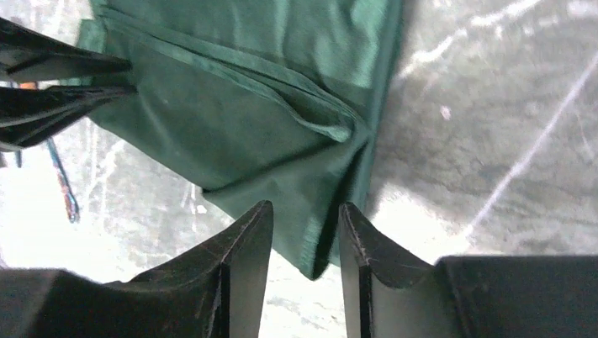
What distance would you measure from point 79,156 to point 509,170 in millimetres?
369

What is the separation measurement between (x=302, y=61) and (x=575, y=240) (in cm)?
13.5

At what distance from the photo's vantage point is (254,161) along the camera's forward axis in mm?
208

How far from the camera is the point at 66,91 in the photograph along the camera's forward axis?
0.22 metres

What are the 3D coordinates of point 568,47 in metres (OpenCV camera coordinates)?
(0.090, -0.041, 0.115)

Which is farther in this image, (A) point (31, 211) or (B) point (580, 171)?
(A) point (31, 211)

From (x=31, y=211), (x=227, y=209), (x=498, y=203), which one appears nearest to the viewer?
(x=498, y=203)

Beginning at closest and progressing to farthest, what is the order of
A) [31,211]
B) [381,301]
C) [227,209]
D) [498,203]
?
[381,301] → [498,203] → [227,209] → [31,211]

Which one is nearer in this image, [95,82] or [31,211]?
[95,82]

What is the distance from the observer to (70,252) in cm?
43.1

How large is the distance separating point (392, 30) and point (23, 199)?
538mm

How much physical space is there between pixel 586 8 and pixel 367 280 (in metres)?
0.12

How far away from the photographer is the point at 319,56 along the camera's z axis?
0.17 m

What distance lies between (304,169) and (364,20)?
75 mm

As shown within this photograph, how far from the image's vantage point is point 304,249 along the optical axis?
0.636 feet

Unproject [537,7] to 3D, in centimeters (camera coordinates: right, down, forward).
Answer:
(8.1, -5.5, 11.8)

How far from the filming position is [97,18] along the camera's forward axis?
27.4 centimetres

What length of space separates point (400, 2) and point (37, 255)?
0.57 meters

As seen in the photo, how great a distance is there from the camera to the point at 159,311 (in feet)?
0.16

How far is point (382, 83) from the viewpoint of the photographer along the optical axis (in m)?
0.15

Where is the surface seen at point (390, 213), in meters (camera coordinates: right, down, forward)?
(0.043, 0.021, 0.169)

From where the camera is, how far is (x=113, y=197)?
33.6 cm

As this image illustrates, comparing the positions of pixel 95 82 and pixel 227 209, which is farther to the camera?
pixel 95 82
